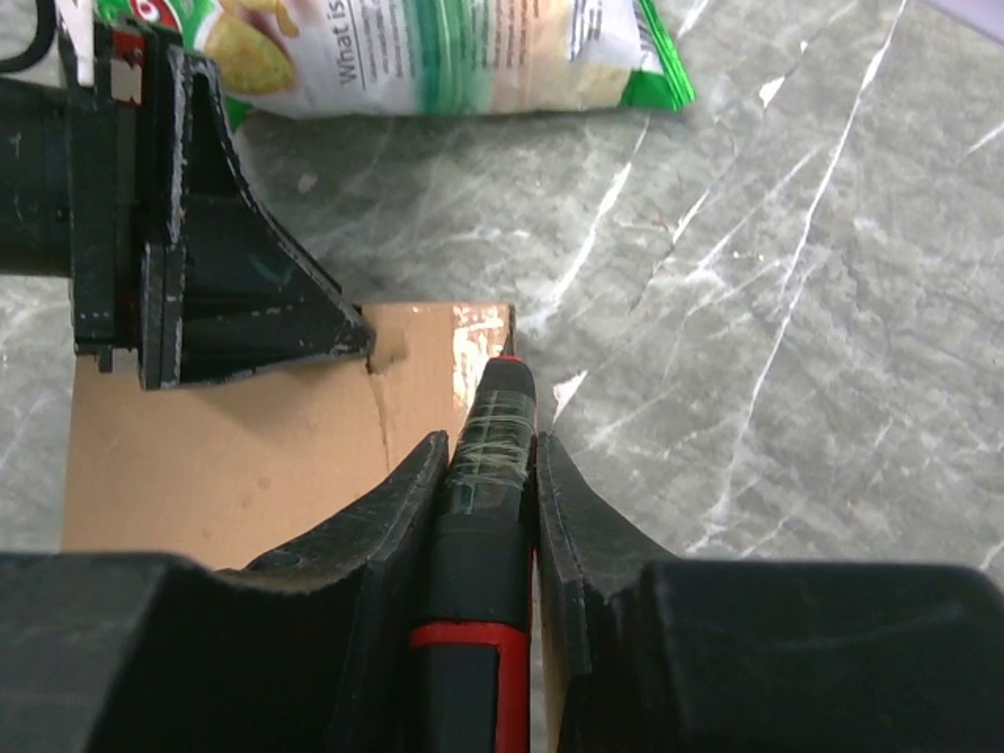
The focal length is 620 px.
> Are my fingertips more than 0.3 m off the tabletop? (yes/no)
no
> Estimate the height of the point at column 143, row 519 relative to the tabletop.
0.06 m
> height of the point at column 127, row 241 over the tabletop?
0.14 m
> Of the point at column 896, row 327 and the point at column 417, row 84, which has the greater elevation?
the point at column 417, row 84
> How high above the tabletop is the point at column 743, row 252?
0.00 m
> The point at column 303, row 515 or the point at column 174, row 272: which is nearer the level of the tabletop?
the point at column 303, row 515
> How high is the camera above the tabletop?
0.31 m
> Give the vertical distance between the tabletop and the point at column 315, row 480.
0.06 m
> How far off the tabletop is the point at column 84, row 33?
0.17 m
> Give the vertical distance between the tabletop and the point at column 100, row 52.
0.17 m
